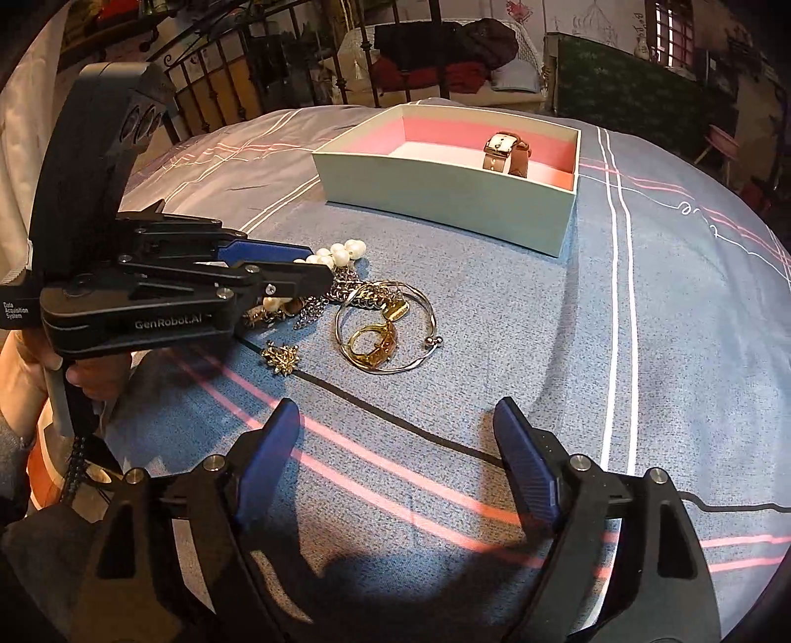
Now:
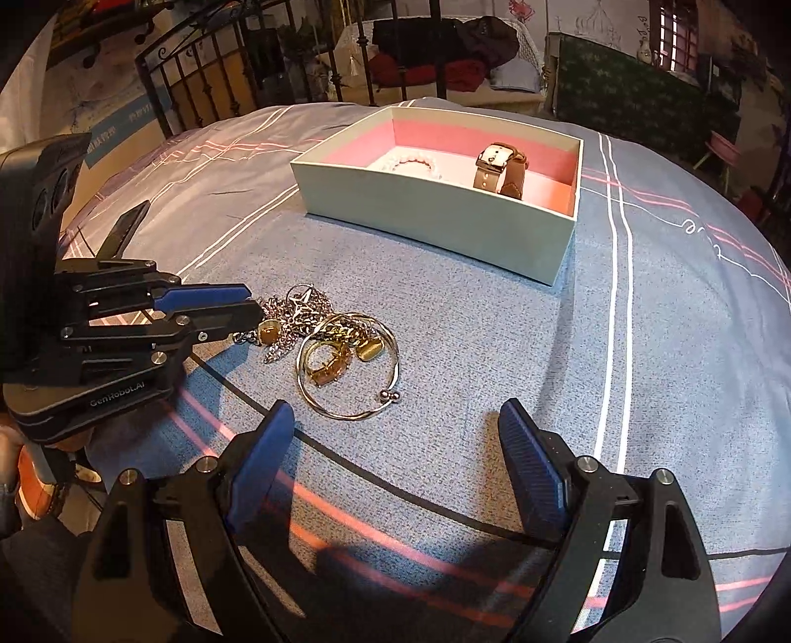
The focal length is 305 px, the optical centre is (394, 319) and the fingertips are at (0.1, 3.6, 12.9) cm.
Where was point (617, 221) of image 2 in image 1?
[615, 203]
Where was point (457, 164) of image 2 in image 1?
[466, 155]
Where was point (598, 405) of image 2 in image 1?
[608, 356]
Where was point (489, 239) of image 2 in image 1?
[499, 217]
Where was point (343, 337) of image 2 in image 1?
[370, 302]
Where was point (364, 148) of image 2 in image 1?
[378, 142]
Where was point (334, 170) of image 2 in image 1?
[356, 158]
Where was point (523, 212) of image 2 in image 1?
[529, 190]
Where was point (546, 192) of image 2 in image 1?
[548, 177]
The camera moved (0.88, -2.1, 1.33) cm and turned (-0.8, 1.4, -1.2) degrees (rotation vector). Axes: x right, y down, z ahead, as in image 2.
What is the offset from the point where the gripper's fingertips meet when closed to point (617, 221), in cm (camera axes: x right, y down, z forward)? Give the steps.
Match in image 1: (615, 203)
Lens distortion: too large to triangulate
Estimated depth ≈ 19.5 cm
Right of the camera ≈ 18.7 cm
Down from the camera ≈ -8.2 cm
Offset = (right, down, depth) - fingertips = (18.7, -8.2, 19.5) - (0.1, 3.6, 12.9) = (18.6, -11.8, 6.6) cm
If I closed now, would that point be between the fingertips? no
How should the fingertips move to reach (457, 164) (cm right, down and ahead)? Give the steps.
Match in image 1: (466, 155)
Lens distortion: too large to triangulate
Estimated depth ≈ 26.2 cm
Right of the camera ≈ 6.1 cm
Down from the camera ≈ -14.9 cm
Offset = (right, down, depth) - fingertips = (6.1, -14.9, 26.2) - (0.1, 3.6, 12.9) = (6.0, -18.5, 13.3) cm
If I closed now, would that point be between the fingertips? no
